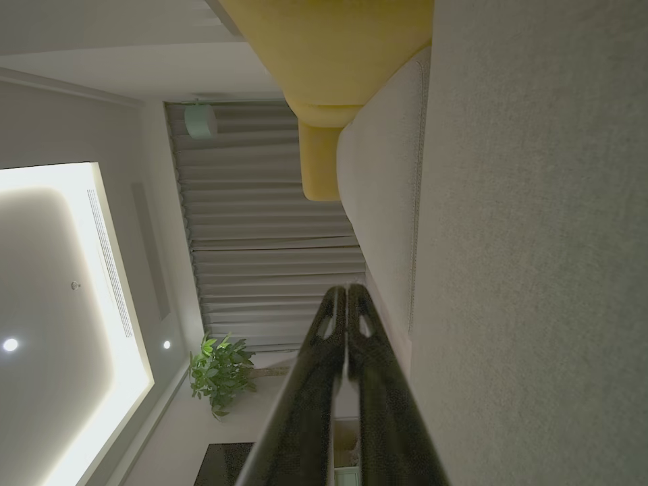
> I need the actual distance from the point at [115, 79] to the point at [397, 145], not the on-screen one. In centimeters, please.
260.3cm.
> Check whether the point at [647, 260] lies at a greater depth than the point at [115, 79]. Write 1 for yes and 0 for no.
0
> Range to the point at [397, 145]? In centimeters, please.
61.0cm.
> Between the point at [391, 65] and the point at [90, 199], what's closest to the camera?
The point at [391, 65].
